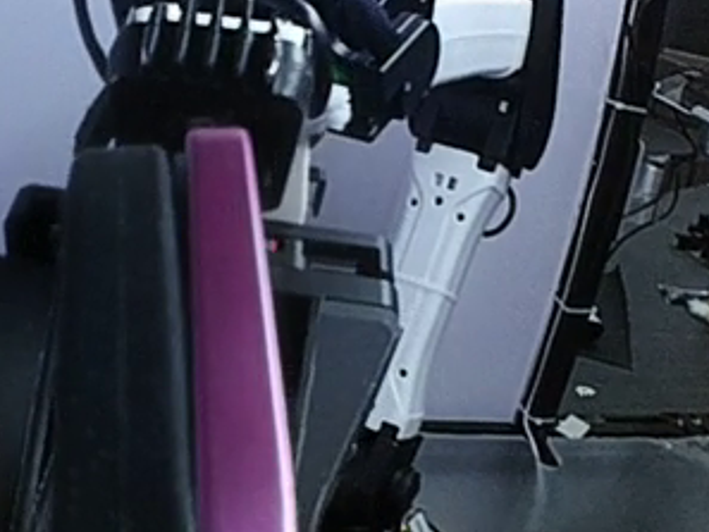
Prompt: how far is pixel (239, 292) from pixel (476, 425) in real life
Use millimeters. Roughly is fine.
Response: 820 millimetres

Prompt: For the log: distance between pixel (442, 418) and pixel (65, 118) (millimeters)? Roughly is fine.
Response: 486 millimetres

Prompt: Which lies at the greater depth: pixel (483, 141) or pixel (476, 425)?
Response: pixel (476, 425)

